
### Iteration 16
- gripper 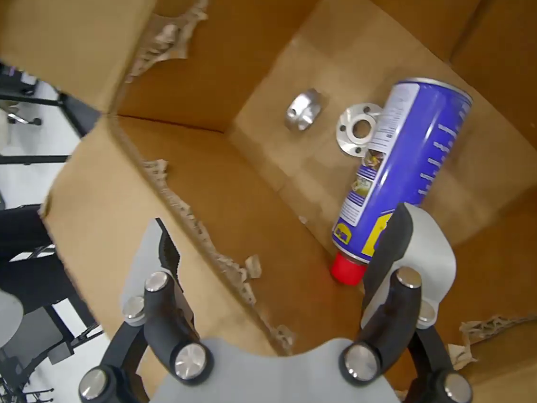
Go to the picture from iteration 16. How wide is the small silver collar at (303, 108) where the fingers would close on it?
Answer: approximately 3.2 cm

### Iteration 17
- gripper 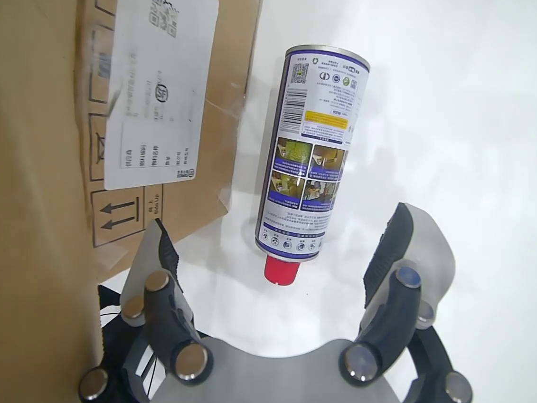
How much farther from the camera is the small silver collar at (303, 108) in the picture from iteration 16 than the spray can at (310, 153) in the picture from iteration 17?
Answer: 8.7 cm
